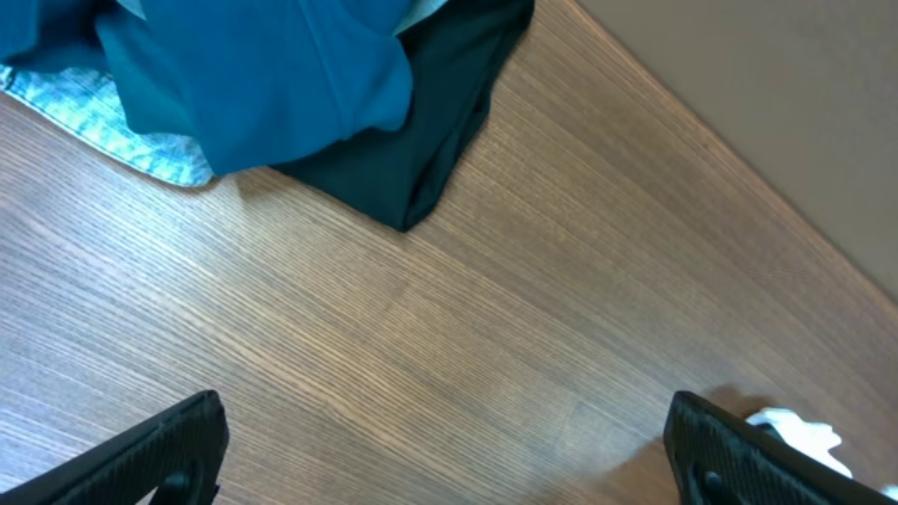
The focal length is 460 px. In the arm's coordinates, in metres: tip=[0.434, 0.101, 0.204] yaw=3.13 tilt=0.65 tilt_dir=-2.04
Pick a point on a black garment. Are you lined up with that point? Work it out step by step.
Black garment: at (385, 170)
Spot straight below the gripper: (342, 343)
Gap right in the picture ≈ 0.018 m
Gap up in the picture ≈ 0.106 m
Picture right, in the arm's axes = (cos(yaw), sin(yaw)) = (cos(3.13), sin(3.13)) = (-1.000, 0.012)
Picture up, in the arm's axes = (-sin(yaw), cos(yaw)) = (-0.012, -1.000)
Move = gap right × picture right + gap up × picture up = 0.018 × (-1.000, 0.012) + 0.106 × (-0.012, -1.000) = (-0.019, -0.106) m
Goal = tip + move = (0.434, 0.101) + (-0.019, -0.106) = (0.415, -0.005) m
Length of the move = √((-0.019)² + (-0.106)²) = 0.108 m
Lined up (within 0.02 m)? 0.108 ≥ 0.02, so no
